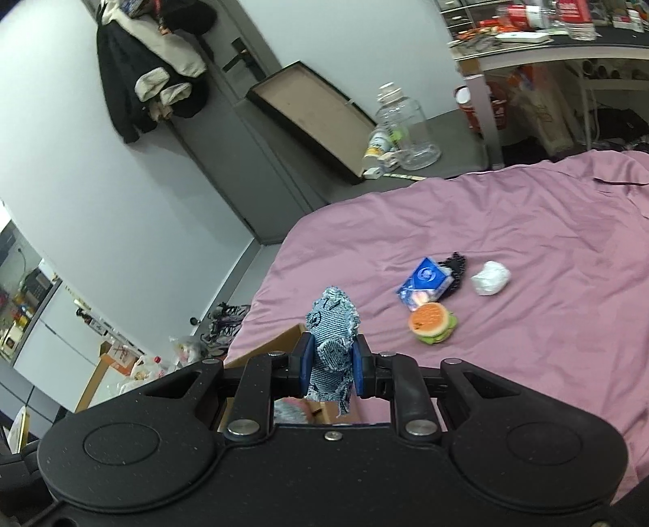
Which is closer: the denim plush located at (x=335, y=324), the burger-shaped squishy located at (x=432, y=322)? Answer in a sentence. The denim plush located at (x=335, y=324) and the burger-shaped squishy located at (x=432, y=322) differ in depth, and the closer of them is the denim plush.
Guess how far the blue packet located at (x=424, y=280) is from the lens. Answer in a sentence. The distance from the camera to the blue packet located at (x=424, y=280) is 41.2 cm.
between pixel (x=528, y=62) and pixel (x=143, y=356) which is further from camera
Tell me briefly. For pixel (x=528, y=62) versus pixel (x=143, y=356), the deeper object is pixel (x=143, y=356).
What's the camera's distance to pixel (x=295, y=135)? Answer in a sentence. As far as I can tell, pixel (x=295, y=135) is 79.2 cm from the camera.
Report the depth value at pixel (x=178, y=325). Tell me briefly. Looking through the camera, pixel (x=178, y=325) is about 140.8 cm away.
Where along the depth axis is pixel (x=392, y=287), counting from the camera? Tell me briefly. Pixel (x=392, y=287) lies at roughly 47.1 cm from the camera.
